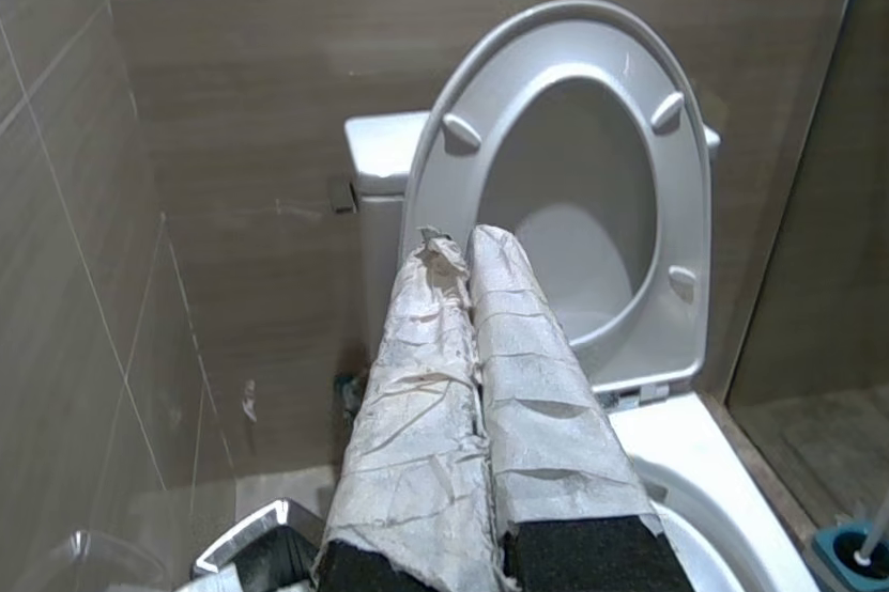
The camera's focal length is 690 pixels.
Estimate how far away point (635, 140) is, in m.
0.728
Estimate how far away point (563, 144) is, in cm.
72.7
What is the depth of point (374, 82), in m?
0.947
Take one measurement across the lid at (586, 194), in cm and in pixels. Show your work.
True size ≈ 34.1 cm
Edges: (407, 185), (709, 201)
Apparent size = sqrt((709 - 407)^2 + (201 - 185)^2) = 302 px
